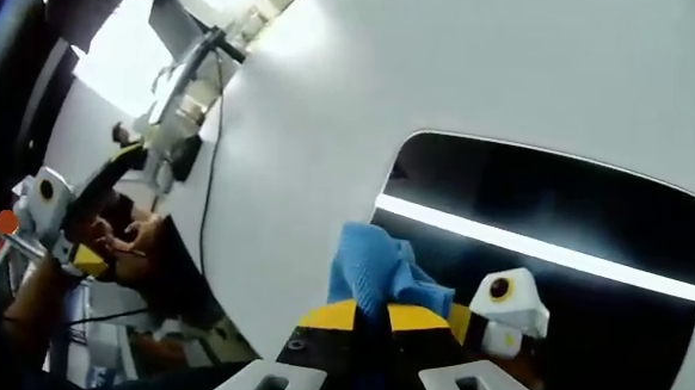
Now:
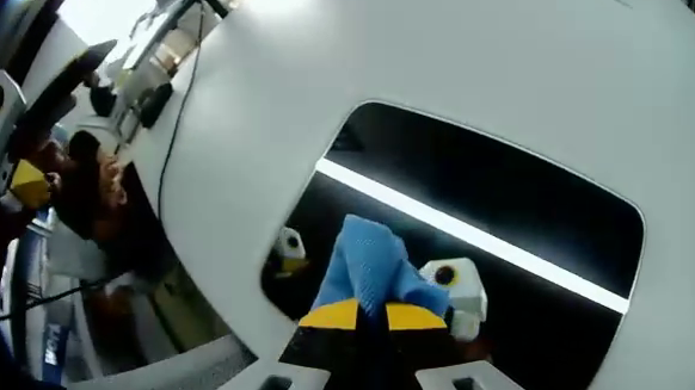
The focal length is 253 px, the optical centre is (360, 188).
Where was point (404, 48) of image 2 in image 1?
[435, 70]
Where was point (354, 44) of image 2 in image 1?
[383, 74]
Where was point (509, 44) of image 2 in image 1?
[534, 48]
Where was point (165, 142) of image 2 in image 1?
[201, 194]
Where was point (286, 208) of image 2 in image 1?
hidden
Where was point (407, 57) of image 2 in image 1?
[441, 79]
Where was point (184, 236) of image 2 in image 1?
[236, 288]
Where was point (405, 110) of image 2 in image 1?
[452, 135]
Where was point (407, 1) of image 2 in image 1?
[425, 21]
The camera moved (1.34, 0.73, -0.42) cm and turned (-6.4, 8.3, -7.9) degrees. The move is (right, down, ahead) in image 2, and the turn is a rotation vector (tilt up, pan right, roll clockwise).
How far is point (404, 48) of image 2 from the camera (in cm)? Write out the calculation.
Match in image 1: (435, 70)
Lens distortion: too large to triangulate
Estimated depth ≈ 19.4 cm
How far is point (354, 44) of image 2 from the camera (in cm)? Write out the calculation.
Match in image 1: (383, 74)
Lens distortion: too large to triangulate
Estimated depth ≈ 21.6 cm
